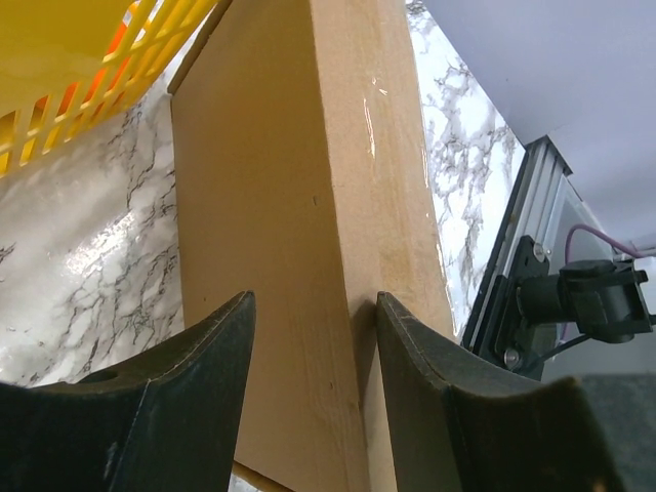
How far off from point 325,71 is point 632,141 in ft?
2.22

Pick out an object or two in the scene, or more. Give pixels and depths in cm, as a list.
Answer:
- box (308, 185): 15.8 cm

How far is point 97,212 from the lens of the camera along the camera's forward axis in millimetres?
267

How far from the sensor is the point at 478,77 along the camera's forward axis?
2.120 feet

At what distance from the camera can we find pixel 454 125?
53.9cm

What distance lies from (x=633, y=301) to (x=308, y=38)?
0.42 m

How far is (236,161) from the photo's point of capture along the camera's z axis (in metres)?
0.21

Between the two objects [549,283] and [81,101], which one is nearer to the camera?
[81,101]

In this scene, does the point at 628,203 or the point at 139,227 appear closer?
the point at 139,227

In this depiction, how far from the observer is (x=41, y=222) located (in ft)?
0.81

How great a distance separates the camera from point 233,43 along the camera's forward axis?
0.21 m

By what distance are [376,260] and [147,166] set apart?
0.22m

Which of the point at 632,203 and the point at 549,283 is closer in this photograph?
the point at 549,283

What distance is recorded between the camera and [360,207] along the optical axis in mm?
152

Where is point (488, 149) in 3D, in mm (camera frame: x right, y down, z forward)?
(228, -147, 578)

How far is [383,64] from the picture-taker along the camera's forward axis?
17.9cm

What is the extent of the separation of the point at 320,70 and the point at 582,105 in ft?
2.06

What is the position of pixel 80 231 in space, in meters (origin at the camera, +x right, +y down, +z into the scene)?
(-0.163, -0.013, 0.259)
